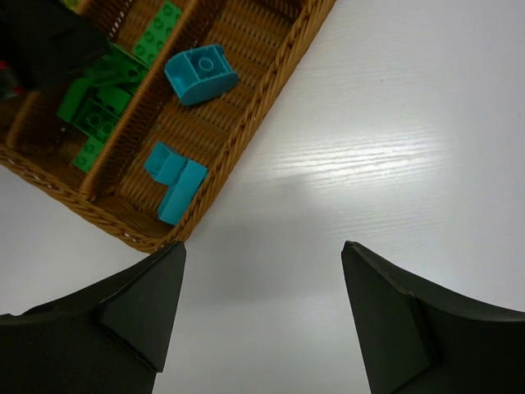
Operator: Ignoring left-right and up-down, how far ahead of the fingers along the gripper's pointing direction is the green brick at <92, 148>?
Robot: 7.1 in
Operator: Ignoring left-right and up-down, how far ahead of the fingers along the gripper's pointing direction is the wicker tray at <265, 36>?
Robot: 10.3 in
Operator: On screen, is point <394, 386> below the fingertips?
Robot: Yes
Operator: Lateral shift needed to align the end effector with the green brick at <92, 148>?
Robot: Left 7.0 in
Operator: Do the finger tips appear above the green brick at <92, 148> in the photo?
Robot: No
